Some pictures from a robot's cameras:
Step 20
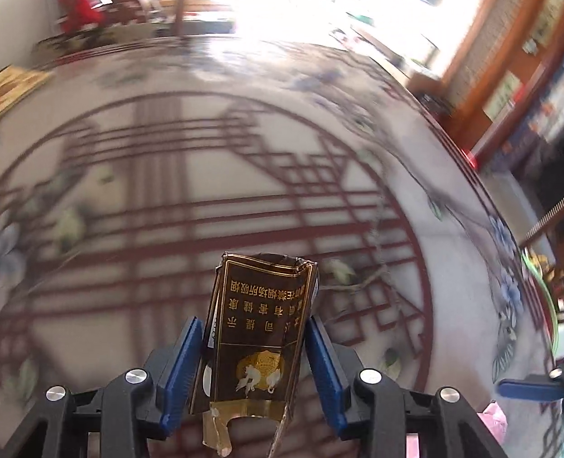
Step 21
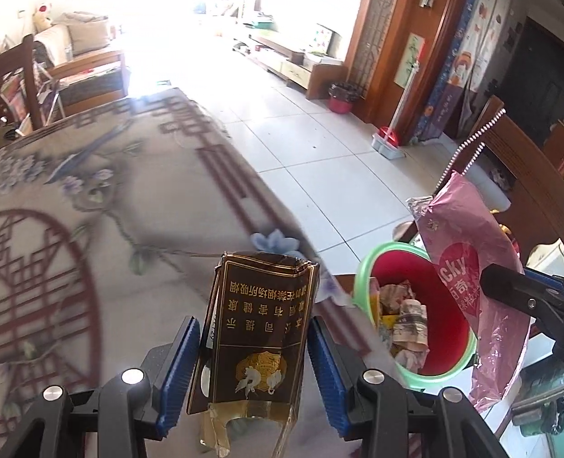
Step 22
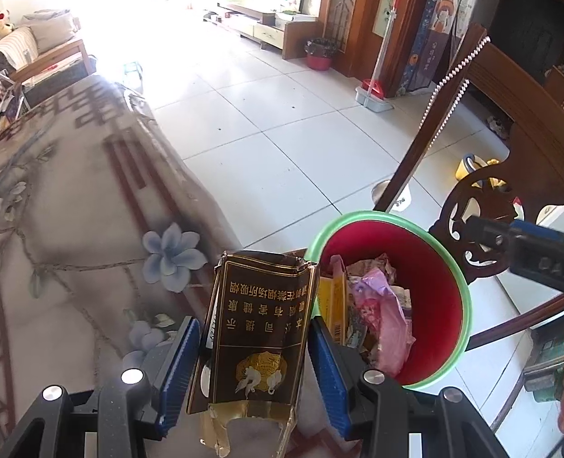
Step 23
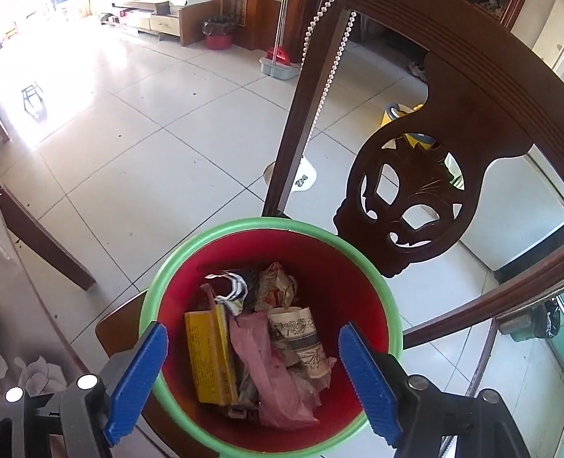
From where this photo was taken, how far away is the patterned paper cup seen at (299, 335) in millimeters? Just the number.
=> 284
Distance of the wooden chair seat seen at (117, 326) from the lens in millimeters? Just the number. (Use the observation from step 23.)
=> 397
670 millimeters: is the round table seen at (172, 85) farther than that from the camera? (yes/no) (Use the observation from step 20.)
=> no
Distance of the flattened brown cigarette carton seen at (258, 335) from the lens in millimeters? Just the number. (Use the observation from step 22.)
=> 105
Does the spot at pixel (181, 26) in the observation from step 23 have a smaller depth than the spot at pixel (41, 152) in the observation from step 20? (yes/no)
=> no
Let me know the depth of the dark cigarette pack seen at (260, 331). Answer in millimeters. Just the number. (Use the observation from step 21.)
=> 106
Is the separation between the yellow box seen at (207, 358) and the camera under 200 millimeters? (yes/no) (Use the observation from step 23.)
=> no
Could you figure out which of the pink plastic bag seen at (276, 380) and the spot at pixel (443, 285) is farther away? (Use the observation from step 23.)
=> spot at pixel (443, 285)
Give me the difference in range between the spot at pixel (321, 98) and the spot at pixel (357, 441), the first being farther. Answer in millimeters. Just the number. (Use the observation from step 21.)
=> 2243
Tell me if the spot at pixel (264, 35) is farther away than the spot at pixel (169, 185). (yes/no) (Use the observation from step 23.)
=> yes
